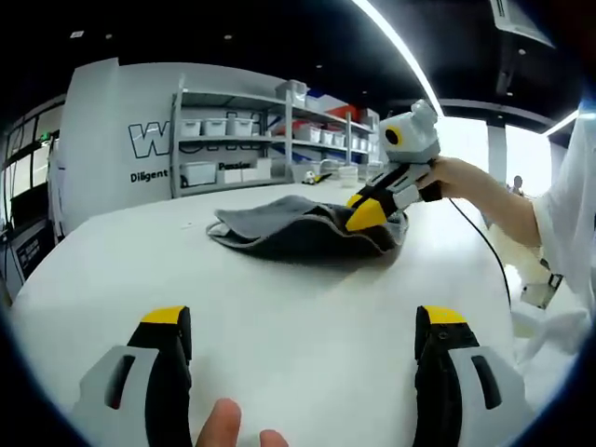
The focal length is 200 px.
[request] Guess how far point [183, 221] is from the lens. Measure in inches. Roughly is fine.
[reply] 18
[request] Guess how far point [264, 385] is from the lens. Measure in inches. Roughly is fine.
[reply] 4
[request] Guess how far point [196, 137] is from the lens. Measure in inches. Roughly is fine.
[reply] 69
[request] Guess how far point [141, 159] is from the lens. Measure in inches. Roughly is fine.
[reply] 68
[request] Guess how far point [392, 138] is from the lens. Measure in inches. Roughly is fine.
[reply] 9
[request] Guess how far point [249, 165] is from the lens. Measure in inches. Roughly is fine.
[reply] 114
